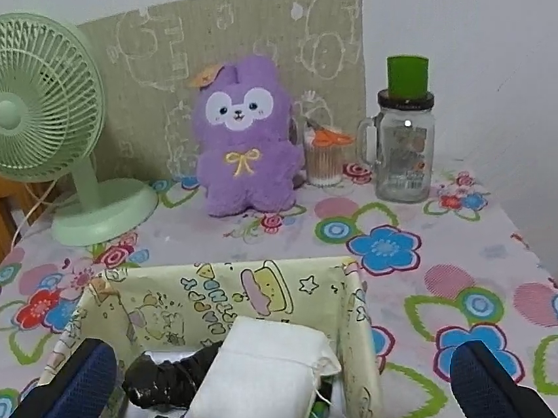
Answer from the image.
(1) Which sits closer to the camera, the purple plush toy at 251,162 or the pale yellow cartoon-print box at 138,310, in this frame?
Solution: the pale yellow cartoon-print box
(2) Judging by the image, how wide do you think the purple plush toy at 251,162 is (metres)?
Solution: ~0.123 metres
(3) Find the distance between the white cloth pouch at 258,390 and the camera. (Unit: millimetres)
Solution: ~224 millimetres
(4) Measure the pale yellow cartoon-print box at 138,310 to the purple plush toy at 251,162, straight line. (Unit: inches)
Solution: ~10.2 inches
